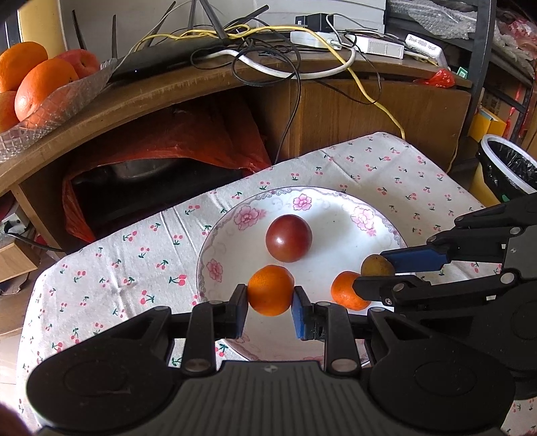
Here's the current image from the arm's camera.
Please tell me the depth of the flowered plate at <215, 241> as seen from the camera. 21.9 cm
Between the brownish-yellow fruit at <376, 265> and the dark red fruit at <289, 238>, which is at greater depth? the dark red fruit
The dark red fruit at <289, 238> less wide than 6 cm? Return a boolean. true
